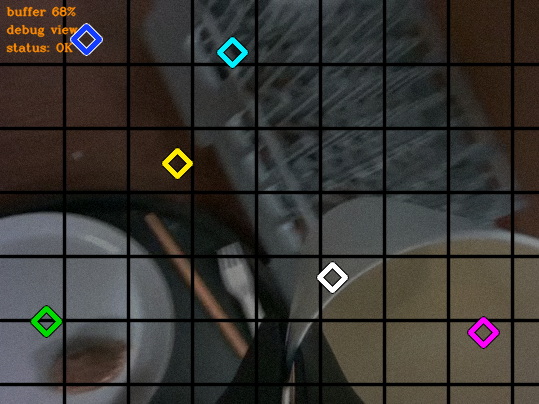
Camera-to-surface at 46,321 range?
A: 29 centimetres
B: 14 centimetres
A
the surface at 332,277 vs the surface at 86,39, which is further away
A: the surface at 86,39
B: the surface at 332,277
A
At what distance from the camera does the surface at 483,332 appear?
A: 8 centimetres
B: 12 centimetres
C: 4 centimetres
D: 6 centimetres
B
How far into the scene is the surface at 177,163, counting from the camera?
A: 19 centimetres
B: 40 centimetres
B
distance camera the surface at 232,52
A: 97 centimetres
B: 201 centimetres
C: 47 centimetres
C
